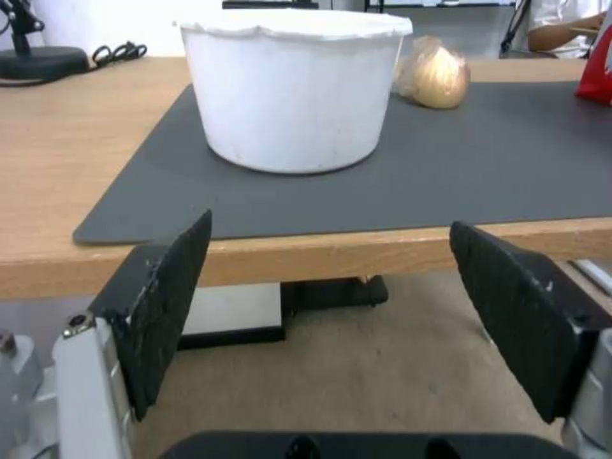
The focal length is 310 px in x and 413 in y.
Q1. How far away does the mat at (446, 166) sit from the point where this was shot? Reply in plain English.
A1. 0.308 m.

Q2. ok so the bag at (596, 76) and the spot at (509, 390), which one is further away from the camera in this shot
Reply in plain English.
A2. It would be the spot at (509, 390).

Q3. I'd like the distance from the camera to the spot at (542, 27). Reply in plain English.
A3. The depth is 1.739 m.

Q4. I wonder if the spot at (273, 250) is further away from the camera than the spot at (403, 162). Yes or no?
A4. No

